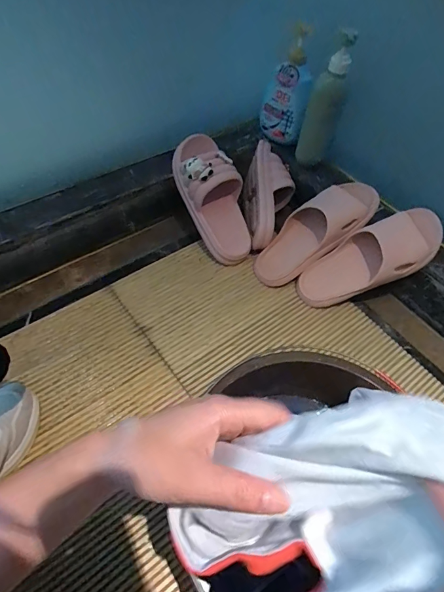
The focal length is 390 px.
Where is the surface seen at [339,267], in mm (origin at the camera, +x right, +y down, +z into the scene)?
(207, -50, 690)

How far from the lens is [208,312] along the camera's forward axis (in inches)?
26.88

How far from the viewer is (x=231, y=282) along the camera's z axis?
72.1 centimetres

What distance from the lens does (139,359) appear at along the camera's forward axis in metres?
0.622

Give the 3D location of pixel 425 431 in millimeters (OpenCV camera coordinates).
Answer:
(98, 65, 188)

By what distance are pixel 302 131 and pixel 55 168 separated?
46.2 cm

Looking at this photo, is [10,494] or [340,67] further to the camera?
[340,67]

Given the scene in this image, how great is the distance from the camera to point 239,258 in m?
0.743

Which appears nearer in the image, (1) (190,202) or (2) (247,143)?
(1) (190,202)

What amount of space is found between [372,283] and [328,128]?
0.998 ft

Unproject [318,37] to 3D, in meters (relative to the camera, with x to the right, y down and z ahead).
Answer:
(0.166, -0.446, 0.674)

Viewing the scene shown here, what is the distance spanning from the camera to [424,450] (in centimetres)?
18.3

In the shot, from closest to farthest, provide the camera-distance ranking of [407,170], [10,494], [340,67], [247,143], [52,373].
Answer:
[10,494], [52,373], [340,67], [407,170], [247,143]

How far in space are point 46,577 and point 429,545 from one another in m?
0.475

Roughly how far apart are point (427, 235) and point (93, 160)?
1.962 ft

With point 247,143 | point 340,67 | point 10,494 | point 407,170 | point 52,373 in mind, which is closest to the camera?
point 10,494

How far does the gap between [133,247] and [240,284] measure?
222mm

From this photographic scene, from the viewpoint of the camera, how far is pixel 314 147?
752mm

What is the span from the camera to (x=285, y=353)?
0.450m

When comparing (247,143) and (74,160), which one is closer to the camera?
(74,160)

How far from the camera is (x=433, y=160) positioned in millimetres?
711

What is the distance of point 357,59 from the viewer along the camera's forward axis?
0.650 metres

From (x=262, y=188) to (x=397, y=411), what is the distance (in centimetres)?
61.9
